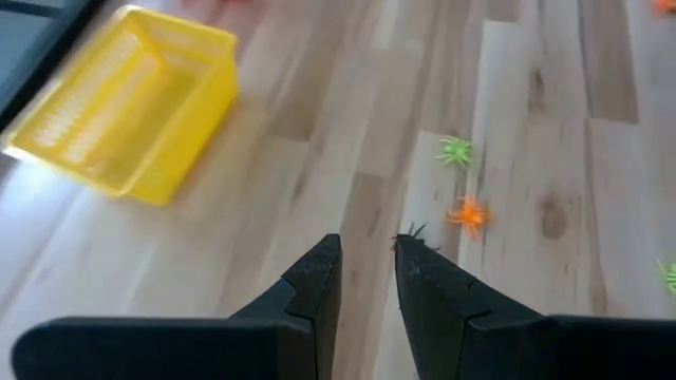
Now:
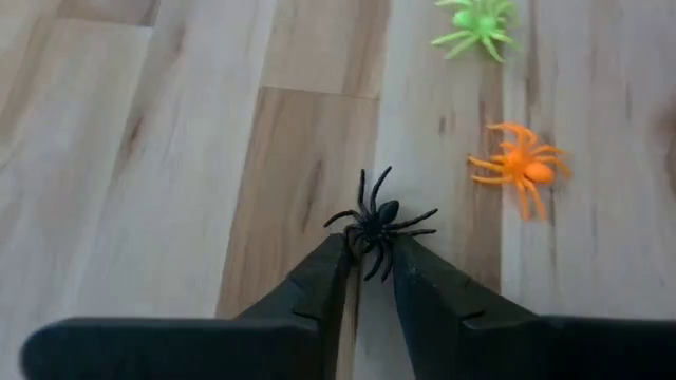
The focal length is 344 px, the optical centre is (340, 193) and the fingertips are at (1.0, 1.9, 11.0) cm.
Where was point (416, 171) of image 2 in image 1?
[422, 216]
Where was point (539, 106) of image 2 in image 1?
[481, 190]
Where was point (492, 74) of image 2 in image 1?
[462, 174]
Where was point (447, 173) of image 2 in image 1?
[436, 217]
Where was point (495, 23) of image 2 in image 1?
[464, 152]
